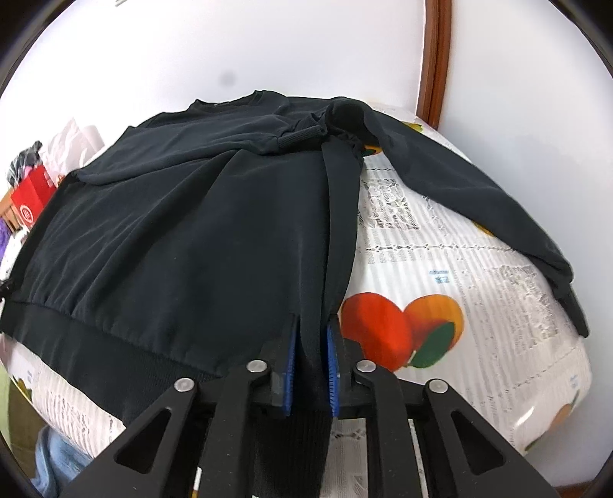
depth of pixel 163,348
Give it in centimetres. A rough figure will do. Answer in a sentence.
Looking through the camera, pixel 163,348 is about 12 cm away.
Tell me how far into the scene pixel 170,344 sits, measured from the camera. Give it in centimetres. A rough figure will do. Answer in a sentence.
From the viewpoint of this photo, pixel 170,344 is 12 cm away.
Which of these is closer to the viewer: pixel 413,207 or pixel 388,327? Answer in a sentence.
Weighing pixel 413,207 against pixel 388,327 for camera distance, the nearer is pixel 388,327.
What's the difference between how far pixel 186,138 is and how far pixel 369,240 is from the camera? Give it in centimetres. A rough figure will do. Answer in a sentence.
The extra depth of pixel 186,138 over pixel 369,240 is 15 cm.
What's the camera's distance to pixel 190,371? Give it in centimetres. A rough figure will do. Answer in a sentence.
The camera is separated from pixel 190,371 by 11 cm.
If you stretched a string from pixel 413,207 straight to pixel 186,138, how long would it be? Give it in centimetres. A rough figure will do. Answer in a sentence.
The estimated distance from pixel 186,138 to pixel 413,207 is 36 cm.
What's the distance between pixel 388,327 and pixel 170,344? Give it in centimetres. A rough figure will do. Answer in a sentence.
distance from pixel 388,327 to pixel 170,344 is roughly 13 cm
